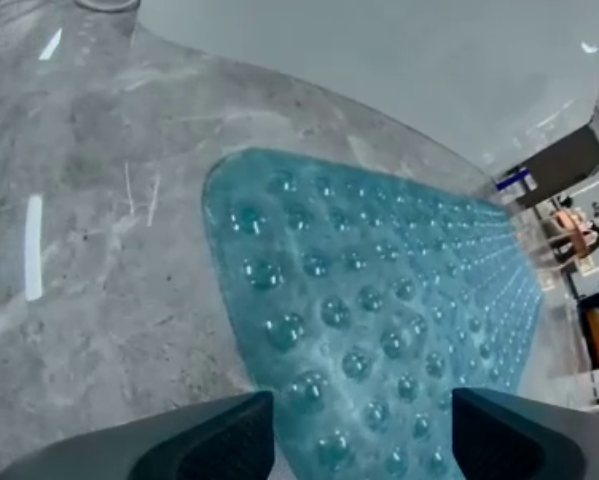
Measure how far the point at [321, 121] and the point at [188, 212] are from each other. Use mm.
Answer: Approximately 212mm.
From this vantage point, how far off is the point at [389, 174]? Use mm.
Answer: Approximately 323mm.
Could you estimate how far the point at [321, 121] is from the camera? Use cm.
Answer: Approximately 29.8cm.
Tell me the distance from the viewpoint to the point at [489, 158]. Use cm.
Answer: Approximately 74.0cm.
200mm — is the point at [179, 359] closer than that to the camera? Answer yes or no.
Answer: Yes.
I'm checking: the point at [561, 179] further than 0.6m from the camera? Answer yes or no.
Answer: Yes.
